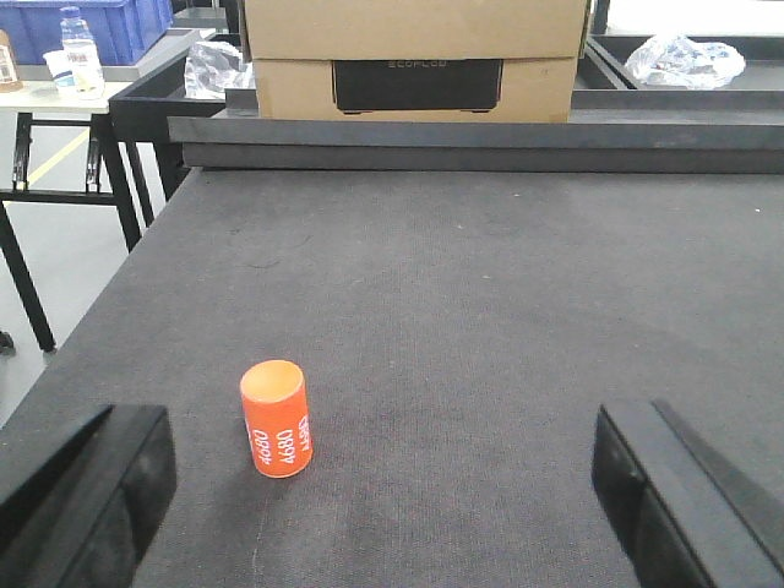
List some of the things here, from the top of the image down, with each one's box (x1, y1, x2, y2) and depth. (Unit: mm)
- cardboard box: [245, 0, 589, 60], 840 mm
- clear plastic bottle: [60, 6, 104, 99], 1301 mm
- clear plastic bag: [626, 36, 746, 89], 1545 mm
- clear plastic bag: [184, 42, 255, 99], 1386 mm
- paper cup: [43, 50, 76, 96], 1382 mm
- cardboard box: [255, 58, 577, 123], 886 mm
- orange cylindrical container: [240, 360, 312, 478], 424 mm

